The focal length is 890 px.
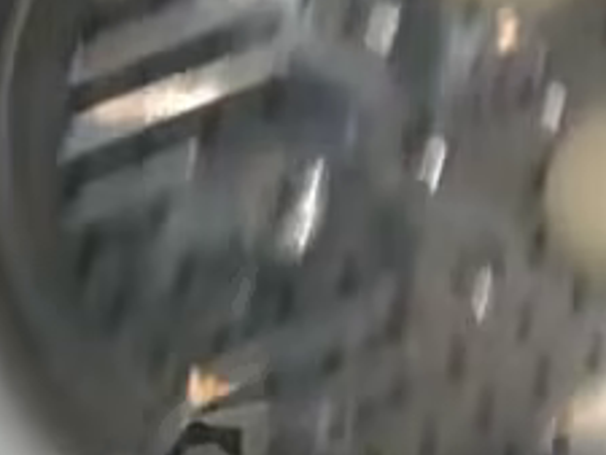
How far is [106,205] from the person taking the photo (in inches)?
12.40

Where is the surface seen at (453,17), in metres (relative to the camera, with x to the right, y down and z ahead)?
(0.056, -0.078, 0.326)

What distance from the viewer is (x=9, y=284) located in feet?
0.921

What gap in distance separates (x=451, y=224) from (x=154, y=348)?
114 mm

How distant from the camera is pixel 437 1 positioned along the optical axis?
1.068 feet

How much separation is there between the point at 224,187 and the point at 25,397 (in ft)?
0.325

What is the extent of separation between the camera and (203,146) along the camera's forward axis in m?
0.318

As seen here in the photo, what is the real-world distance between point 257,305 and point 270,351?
1.7 centimetres

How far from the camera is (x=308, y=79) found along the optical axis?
1.057ft

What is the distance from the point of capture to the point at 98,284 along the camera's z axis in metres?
0.314

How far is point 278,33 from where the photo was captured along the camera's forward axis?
32.1 cm

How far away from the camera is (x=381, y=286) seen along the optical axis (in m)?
0.324

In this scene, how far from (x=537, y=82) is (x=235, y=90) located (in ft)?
0.366

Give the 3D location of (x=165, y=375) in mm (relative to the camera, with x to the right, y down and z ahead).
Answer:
(-47, 51, 316)

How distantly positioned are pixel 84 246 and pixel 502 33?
6.62 inches

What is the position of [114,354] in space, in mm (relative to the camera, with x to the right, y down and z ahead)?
(-63, 43, 314)

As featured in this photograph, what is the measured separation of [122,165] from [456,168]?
11.9cm

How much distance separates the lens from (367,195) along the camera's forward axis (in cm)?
32.4
